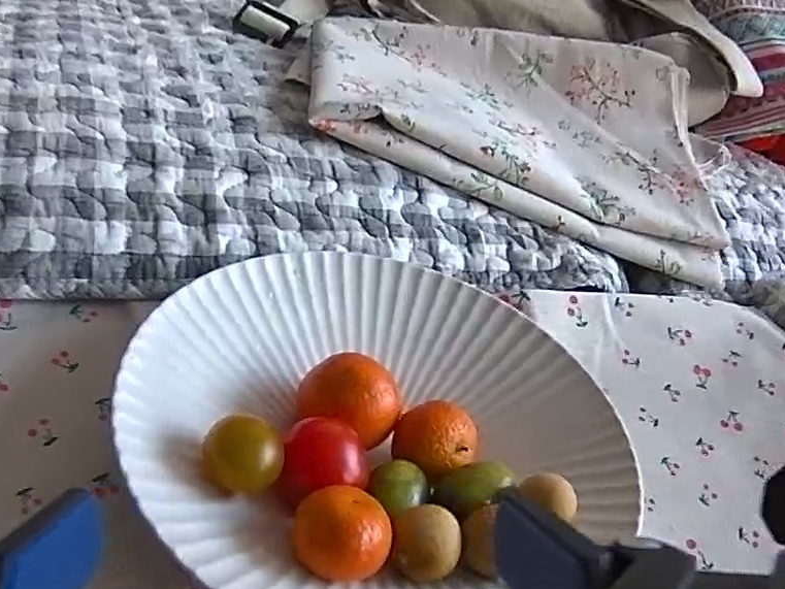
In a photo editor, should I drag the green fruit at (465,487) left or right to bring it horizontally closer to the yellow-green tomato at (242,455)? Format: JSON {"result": "left"}
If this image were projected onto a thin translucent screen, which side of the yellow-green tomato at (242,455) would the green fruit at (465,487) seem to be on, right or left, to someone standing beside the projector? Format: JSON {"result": "right"}
